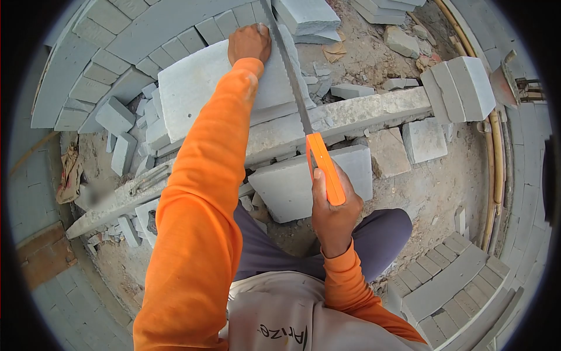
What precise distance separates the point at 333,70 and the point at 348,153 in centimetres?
40.9

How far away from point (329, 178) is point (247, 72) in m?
0.211

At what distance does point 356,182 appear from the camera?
0.588 metres

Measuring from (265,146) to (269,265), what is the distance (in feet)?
1.040

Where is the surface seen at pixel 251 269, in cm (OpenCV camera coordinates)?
(-8.4, 23.7, 43.0)

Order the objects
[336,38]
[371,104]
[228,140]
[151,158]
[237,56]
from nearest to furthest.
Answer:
[228,140]
[237,56]
[371,104]
[336,38]
[151,158]

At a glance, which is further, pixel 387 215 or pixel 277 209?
pixel 277 209

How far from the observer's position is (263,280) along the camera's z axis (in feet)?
1.419

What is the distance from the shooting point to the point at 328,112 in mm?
459

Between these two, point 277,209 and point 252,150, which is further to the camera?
point 277,209

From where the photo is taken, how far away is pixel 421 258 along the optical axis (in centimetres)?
77.9

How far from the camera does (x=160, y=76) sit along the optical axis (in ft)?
1.029

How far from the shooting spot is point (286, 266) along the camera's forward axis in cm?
46.0

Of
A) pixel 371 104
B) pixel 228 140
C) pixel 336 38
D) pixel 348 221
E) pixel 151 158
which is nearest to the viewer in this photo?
pixel 228 140

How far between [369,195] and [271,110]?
1.521 ft

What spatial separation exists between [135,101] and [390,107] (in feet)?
3.874

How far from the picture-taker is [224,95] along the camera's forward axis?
22.2 cm

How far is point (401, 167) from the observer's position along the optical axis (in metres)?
0.638

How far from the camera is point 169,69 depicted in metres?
0.309

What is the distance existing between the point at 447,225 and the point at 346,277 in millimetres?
1072

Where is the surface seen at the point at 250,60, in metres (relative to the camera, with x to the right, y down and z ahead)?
(-0.057, -0.214, 0.266)

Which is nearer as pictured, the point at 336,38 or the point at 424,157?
the point at 336,38

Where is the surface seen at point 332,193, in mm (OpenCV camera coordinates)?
(68, 19, 242)
